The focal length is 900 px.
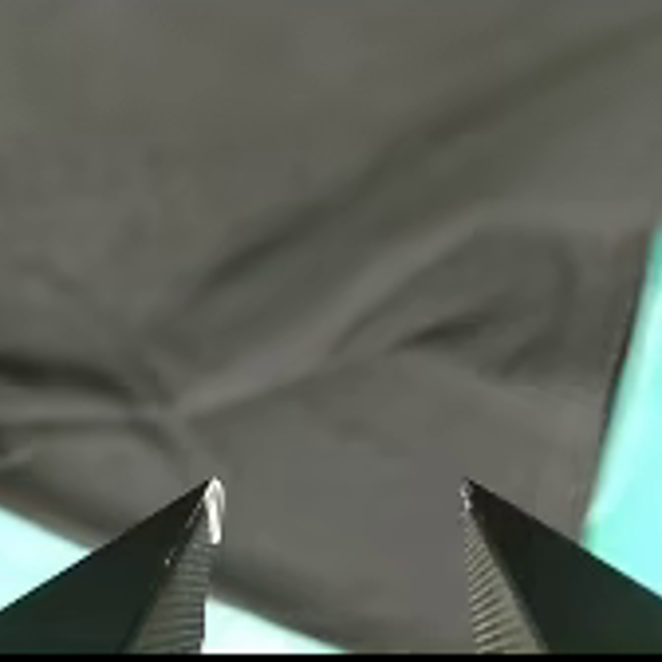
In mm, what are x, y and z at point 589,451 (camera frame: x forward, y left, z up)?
(348, -98, -46)

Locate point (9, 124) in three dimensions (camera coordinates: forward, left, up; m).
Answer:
(0.377, 0.134, 0.087)

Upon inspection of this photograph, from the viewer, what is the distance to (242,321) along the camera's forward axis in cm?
37.6

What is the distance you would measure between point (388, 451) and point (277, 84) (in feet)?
0.496

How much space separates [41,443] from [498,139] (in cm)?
25.1

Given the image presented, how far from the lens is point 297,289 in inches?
14.34

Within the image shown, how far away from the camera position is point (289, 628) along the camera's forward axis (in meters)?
0.410

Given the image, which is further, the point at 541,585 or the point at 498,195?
the point at 498,195

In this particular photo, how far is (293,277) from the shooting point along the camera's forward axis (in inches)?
14.31

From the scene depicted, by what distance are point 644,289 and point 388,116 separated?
0.110 m

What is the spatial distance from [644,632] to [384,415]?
0.864 ft

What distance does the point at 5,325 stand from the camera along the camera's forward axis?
40.9cm

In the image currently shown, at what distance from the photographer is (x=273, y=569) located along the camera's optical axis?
1.325 feet

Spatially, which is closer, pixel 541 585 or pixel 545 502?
pixel 541 585

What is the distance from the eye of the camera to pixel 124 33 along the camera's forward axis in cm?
34.9

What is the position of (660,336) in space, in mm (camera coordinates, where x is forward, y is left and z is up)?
(332, -118, -2)

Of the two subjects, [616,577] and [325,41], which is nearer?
[616,577]

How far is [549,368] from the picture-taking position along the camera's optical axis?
0.344m

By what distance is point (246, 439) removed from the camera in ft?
1.280

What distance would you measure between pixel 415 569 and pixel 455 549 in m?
0.020

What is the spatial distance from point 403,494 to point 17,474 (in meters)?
0.192
